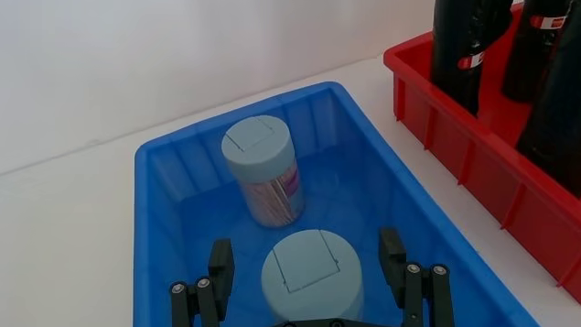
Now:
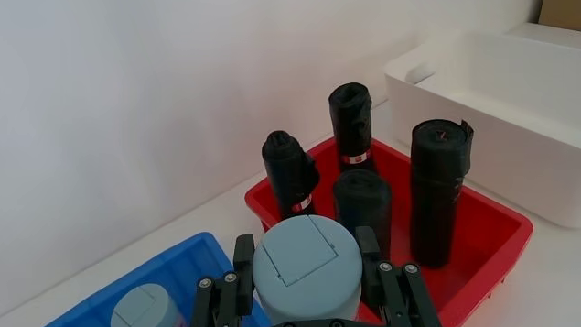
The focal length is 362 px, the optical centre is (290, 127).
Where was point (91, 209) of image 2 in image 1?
[204, 45]
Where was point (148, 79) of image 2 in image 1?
out of view
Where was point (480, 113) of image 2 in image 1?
out of view
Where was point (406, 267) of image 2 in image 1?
on the gripper
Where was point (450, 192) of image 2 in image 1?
out of view
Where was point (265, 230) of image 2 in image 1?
[400, 101]
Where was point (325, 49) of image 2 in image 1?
out of view
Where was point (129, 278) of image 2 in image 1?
[240, 113]
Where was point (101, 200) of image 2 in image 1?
[215, 36]
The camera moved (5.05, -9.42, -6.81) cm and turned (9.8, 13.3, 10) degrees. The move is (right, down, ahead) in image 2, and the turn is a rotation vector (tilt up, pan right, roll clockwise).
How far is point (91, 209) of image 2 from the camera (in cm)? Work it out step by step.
Same point in image 1: (204, 45)
Lens distortion: small
Without the rotation = (204, 45) rotated by (-9.8, -13.3, -10) degrees = (103, 129)
Shift in y = 129 - 209 = -80 px
Pixels from centre = 129 - 127 = 2 px
Depth = (focal length · move down - pixels from centre · move ahead) / shift = (362 · (-9.42) - 2 · (-6.81)) / (-80) = (-3410.04 - (-13.62)) / (-80) = -3396.42 / (-80) = 42.5 cm
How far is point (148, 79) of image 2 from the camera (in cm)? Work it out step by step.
Same point in image 1: out of view, so can't triangulate
Depth by eye ≈ 39.9 cm
